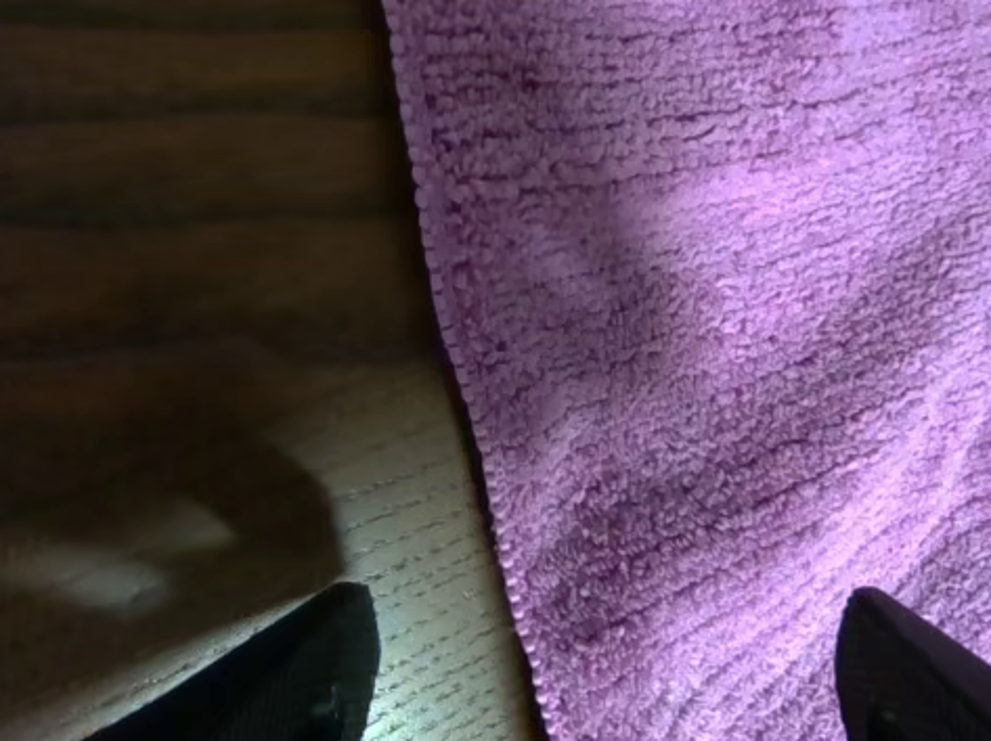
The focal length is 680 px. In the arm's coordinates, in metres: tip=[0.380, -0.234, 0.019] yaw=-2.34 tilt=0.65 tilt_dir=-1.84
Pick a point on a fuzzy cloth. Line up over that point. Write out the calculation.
Fuzzy cloth: pixel (820, 222)
Spot straight below the gripper: (532, 571)
Offset right in the image ≈ 0.069 m
Offset up in the image ≈ 0.058 m
Image right, in the arm's axes = (cos(yaw), sin(yaw)) = (cos(-2.34), sin(-2.34)) = (-0.696, -0.718)
Image up, in the arm's axes = (-sin(yaw), cos(yaw)) = (0.718, -0.696)
Move = offset right * image right + offset up * image up = 0.069 * (-0.696, -0.718) + 0.058 * (0.718, -0.696) = (-0.006, -0.090) m
New position = tip + move = (0.380, -0.234) + (-0.006, -0.090) = (0.374, -0.324) m
Distance to move = sqrt((-0.006)^2 + (-0.090)^2) = 0.090 m
Lined up before the move (within 0.02 m)? 0.090 >= 0.02, so no
